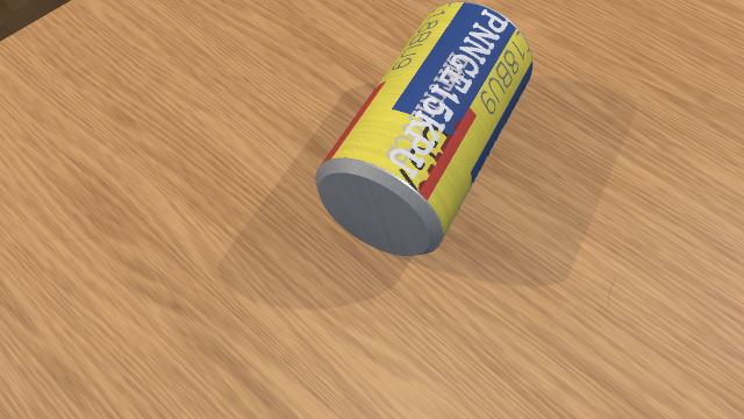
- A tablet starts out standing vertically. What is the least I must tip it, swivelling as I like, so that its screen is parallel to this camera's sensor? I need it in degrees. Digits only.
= 57
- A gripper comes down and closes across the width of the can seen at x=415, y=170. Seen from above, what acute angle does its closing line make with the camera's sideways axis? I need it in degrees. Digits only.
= 29
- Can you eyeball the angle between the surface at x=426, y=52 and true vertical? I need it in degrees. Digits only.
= 69
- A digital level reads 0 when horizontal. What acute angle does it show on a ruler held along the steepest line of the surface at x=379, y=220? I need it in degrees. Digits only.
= 90
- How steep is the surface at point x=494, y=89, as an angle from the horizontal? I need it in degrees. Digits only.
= 48
